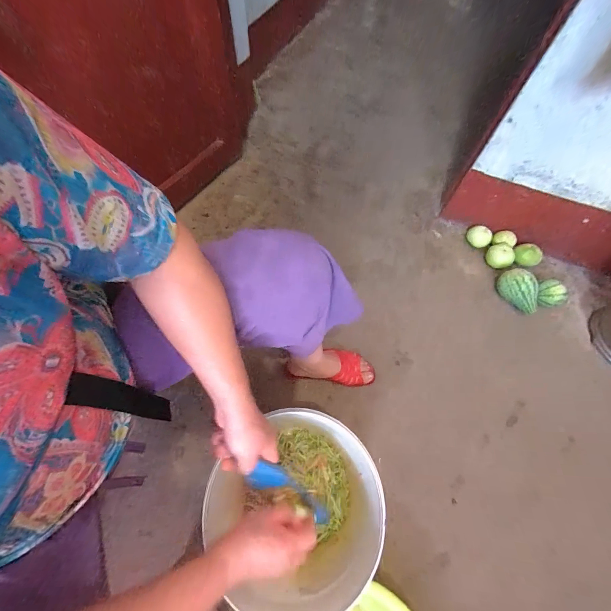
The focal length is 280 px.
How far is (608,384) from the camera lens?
0.734m

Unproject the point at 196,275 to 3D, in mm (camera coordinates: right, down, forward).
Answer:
(-118, -33, 309)

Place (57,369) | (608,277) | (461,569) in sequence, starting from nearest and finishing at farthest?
(57,369) → (461,569) → (608,277)

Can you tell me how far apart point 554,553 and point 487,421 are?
0.265 m

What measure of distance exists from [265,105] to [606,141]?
45.91 inches

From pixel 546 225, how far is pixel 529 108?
1.222ft

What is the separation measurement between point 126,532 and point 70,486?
0.405 metres

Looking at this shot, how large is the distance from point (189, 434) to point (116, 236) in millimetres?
566

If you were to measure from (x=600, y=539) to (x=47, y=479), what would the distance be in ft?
3.257

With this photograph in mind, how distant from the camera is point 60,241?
192 mm

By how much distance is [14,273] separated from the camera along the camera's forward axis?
18.5 centimetres

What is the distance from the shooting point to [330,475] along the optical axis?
0.577m

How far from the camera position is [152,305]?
31.1 cm

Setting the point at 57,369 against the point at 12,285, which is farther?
the point at 57,369

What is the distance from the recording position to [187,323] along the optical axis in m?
0.325

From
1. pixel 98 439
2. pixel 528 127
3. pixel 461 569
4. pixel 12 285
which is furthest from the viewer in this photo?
pixel 528 127

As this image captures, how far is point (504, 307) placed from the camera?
859 millimetres

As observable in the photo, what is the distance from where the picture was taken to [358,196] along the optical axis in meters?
1.105

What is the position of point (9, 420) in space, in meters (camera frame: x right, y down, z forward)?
(-0.211, 0.082, 0.203)

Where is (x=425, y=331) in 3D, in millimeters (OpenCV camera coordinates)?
(340, 72, 806)

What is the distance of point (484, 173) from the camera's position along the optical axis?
78.9 cm

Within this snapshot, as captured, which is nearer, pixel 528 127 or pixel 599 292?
pixel 528 127

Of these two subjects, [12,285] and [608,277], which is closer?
[12,285]
